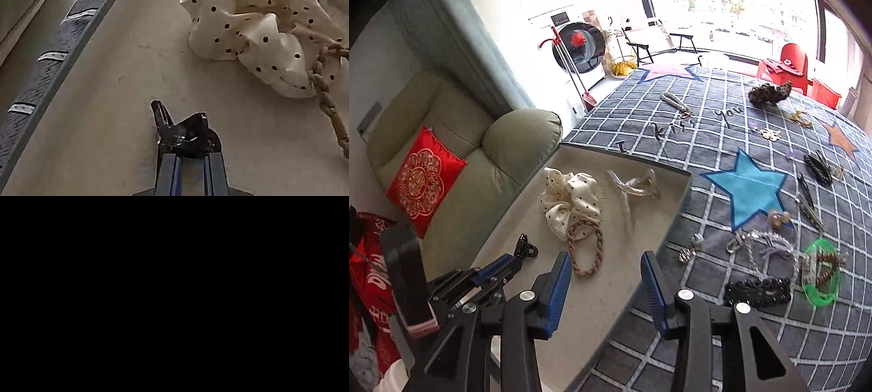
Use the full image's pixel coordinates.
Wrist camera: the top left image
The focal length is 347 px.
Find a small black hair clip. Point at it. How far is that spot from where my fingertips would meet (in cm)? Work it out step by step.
Where the fingertips would meet: at (194, 166), depth ≈ 13.1 cm
Small black hair clip: at (186, 132), depth ≈ 14.5 cm
Forward = object depth - fingertip depth = 14.5 - 13.1 = 1.4 cm
Right of the fingertips ≈ -0.3 cm
Down from the fingertips ≈ -1.1 cm
Total distance = √(forward² + right² + down²) = √(1.4² + (-0.3)² + (-1.1)²) = 1.8 cm
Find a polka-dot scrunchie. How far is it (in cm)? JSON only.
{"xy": [247, 12], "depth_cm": 17.7}
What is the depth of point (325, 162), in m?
0.153
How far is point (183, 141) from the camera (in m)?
0.142
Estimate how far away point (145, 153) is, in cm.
15.7
